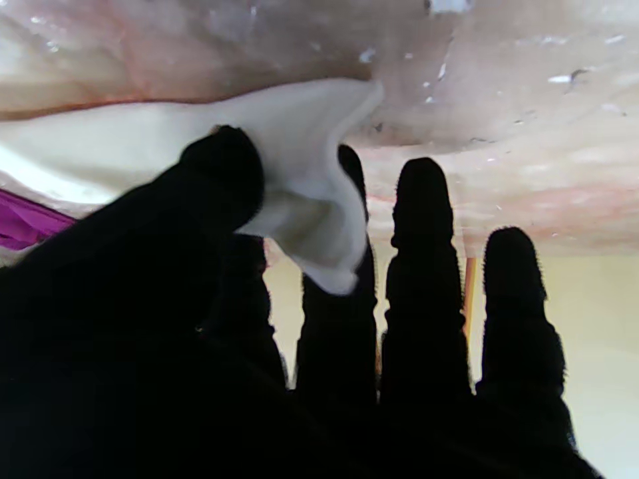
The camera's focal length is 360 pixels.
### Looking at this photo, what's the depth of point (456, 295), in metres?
0.115

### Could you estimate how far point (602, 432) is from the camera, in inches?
14.1

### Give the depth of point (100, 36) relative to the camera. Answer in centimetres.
9.6

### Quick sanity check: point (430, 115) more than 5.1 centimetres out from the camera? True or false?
true

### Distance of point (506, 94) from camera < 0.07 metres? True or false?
false

